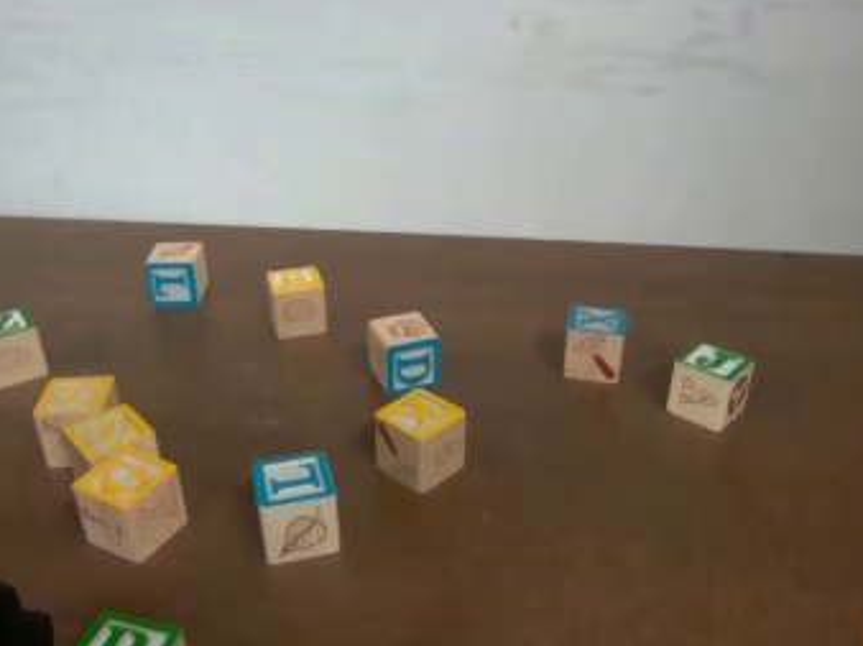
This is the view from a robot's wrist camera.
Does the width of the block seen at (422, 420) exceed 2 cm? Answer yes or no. Yes
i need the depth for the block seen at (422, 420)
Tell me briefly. About 36.9 cm from the camera.
